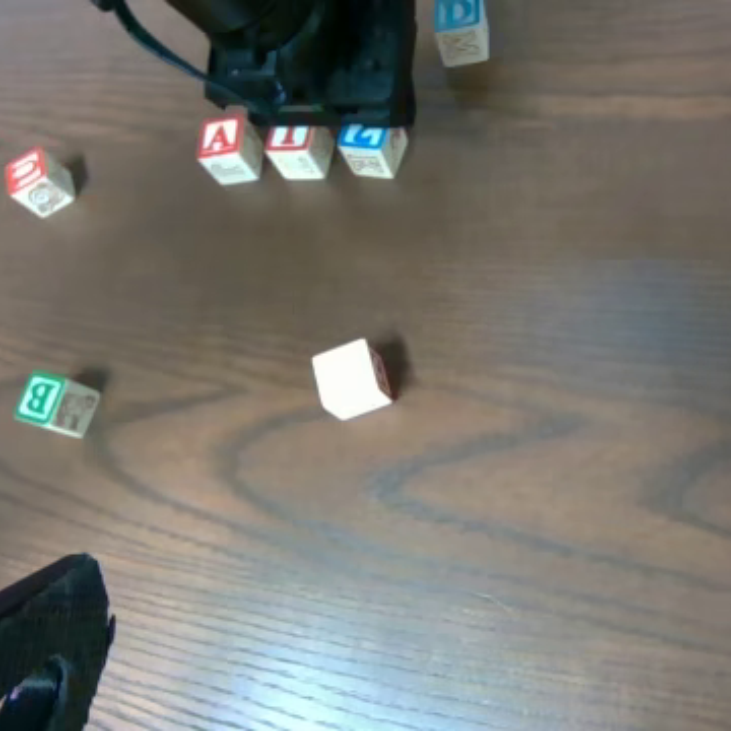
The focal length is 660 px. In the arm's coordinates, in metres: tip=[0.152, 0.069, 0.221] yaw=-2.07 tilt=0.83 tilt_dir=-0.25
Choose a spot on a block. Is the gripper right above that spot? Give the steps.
Block: pixel (352, 384)
Where the gripper would land: (552, 614)
Gap right in the picture: about -0.091 m
Gap up in the picture: about 0.111 m
Picture right, in the arm's axes = (cos(yaw), sin(yaw)) = (cos(-2.07), sin(-2.07)) = (-0.479, -0.878)
Picture up, in the arm's axes = (-sin(yaw), cos(yaw)) = (0.878, -0.479)
Move = gap right * picture right + gap up * picture up = -0.091 * (-0.479, -0.878) + 0.111 * (0.878, -0.479) = (0.141, 0.027) m
New position = tip + move = (0.152, 0.069) + (0.141, 0.027) = (0.293, 0.096) m
Distance to move = sqrt(0.141^2 + 0.027^2) = 0.144 m
Lined up (within 0.02 m)? 0.144 >= 0.02, so no
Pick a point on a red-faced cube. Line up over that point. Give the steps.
Red-faced cube: pixel (297, 145)
Where the gripper would land: (552, 614)
Gap right in the picture: about -0.131 m
Gap up in the picture: about 0.267 m
Picture right, in the arm's axes = (cos(yaw), sin(yaw)) = (cos(-2.07), sin(-2.07)) = (-0.479, -0.878)
Picture up, in the arm's axes = (-sin(yaw), cos(yaw)) = (0.878, -0.479)
Move = gap right * picture right + gap up * picture up = -0.131 * (-0.479, -0.878) + 0.267 * (0.878, -0.479) = (0.297, -0.013) m
New position = tip + move = (0.152, 0.069) + (0.297, -0.013) = (0.449, 0.056) m
Distance to move = sqrt(0.297^2 + (-0.013)^2) = 0.297 m
Lined up to begin with (within 0.02 m)? 0.297 >= 0.02, so no
